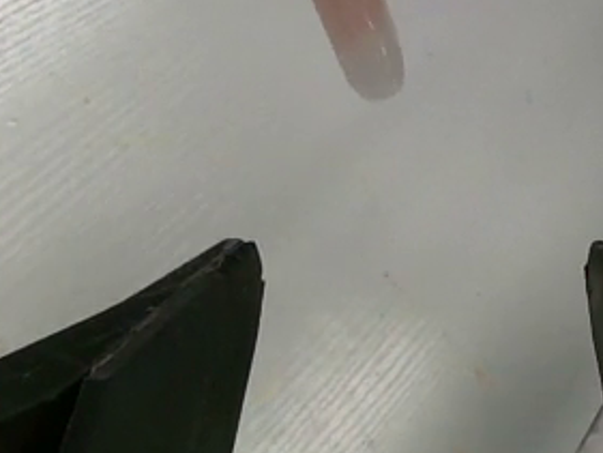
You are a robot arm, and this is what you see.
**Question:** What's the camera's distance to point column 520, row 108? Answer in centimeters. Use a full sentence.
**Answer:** In this image, the depth of point column 520, row 108 is roughly 44.0 cm.

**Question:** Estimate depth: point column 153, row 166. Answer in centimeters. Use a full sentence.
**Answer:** The distance between the lens and point column 153, row 166 is 34.3 cm.

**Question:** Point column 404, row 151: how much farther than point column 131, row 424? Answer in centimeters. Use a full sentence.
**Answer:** Behind point column 131, row 424, at a greater camera distance, sits point column 404, row 151, by 29.8 cm.

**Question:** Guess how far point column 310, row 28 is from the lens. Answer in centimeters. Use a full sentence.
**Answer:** The depth at point column 310, row 28 is 38.9 cm.

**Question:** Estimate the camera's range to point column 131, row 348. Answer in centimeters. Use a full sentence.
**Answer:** The z-distance from the camera to point column 131, row 348 is 10.1 cm.

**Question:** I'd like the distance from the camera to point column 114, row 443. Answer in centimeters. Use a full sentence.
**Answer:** From where the picture was taken, point column 114, row 443 is about 9.7 cm away.

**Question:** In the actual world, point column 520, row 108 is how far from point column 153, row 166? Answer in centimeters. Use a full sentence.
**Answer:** The real-world distance between point column 520, row 108 and point column 153, row 166 is approximately 20.3 cm.

